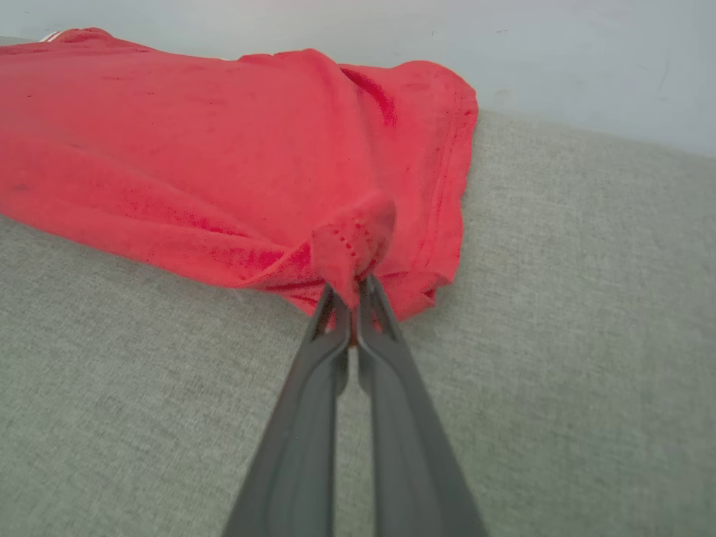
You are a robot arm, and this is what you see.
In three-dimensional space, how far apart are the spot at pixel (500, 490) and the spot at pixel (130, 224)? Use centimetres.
19.4 cm
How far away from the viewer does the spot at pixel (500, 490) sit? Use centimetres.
12.7 cm
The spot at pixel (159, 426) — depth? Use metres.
0.136 m
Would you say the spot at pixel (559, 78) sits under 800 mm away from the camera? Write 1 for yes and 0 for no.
1
